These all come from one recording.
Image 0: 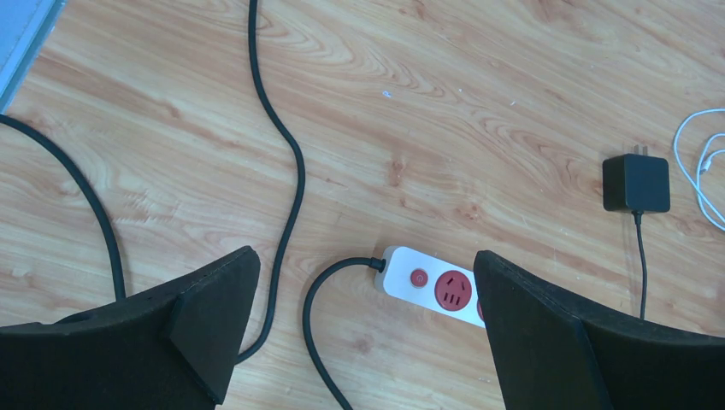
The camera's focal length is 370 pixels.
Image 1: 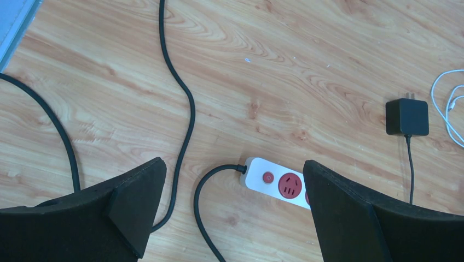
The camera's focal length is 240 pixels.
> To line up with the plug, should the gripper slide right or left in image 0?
Right
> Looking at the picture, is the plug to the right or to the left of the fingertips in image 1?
Right
